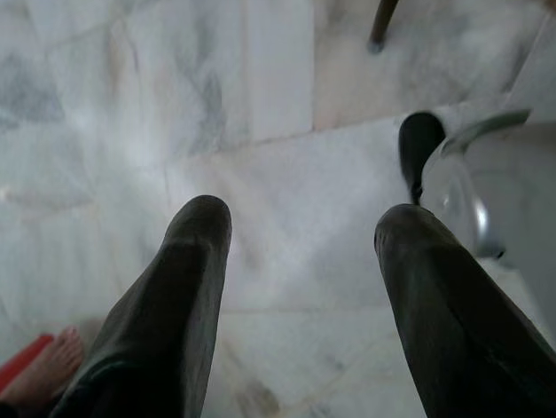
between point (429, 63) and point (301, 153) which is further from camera point (301, 153)
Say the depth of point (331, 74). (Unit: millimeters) 576
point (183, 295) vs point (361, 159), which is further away point (361, 159)
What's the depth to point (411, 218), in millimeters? 93
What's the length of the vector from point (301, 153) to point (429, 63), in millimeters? 241
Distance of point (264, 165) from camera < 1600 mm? yes
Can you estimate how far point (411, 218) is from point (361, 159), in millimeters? 515
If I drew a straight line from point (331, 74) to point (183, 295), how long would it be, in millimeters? 573
